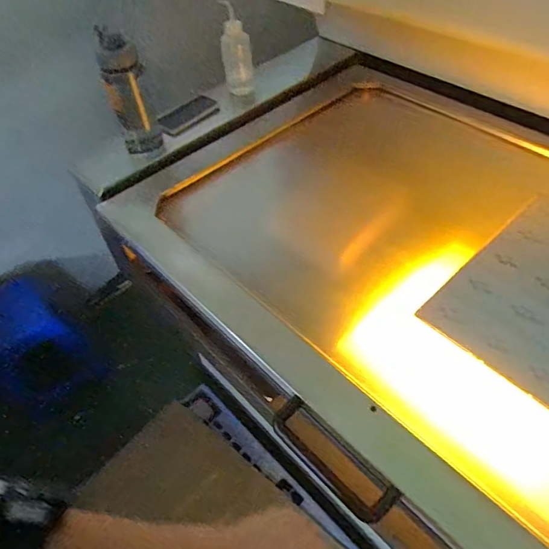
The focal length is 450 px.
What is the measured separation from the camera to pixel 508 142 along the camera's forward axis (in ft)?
3.787

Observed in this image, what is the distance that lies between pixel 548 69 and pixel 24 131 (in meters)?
1.207

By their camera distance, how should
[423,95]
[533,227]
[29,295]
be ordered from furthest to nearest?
[29,295]
[423,95]
[533,227]

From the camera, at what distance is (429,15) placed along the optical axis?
107.7 centimetres

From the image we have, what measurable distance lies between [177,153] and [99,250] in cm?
78.6

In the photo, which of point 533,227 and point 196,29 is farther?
point 196,29

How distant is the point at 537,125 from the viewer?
43.35 inches

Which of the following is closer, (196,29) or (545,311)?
(545,311)

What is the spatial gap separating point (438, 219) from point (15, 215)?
122.8 cm

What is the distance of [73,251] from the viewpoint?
163.6 centimetres

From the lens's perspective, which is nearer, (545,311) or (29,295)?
(545,311)

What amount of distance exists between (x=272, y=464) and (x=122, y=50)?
3.996 ft

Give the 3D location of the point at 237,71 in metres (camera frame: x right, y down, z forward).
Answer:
(-0.096, -0.524, 1.161)

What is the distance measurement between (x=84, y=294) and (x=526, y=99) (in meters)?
1.560

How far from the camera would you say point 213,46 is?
1.109 meters

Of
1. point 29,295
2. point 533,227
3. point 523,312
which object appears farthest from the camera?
point 29,295

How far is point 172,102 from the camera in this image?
110.0 cm

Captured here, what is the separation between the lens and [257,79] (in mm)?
1203

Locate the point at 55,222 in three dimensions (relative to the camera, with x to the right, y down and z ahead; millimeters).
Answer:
(-720, -172, 1483)

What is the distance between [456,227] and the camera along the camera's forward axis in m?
1.182

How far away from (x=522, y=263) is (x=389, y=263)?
0.405 meters

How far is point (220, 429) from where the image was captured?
1508 mm

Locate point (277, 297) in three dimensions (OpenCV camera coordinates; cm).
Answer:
(0.8, 5.4, 106.8)
